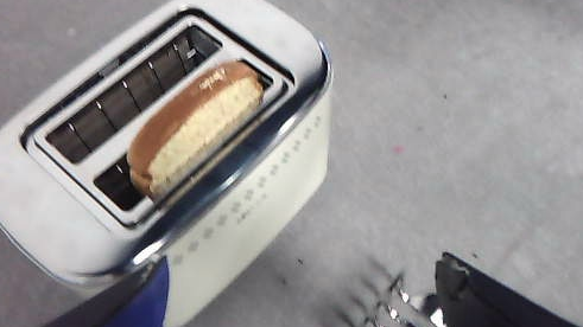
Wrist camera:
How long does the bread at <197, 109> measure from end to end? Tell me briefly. around 4.2 in
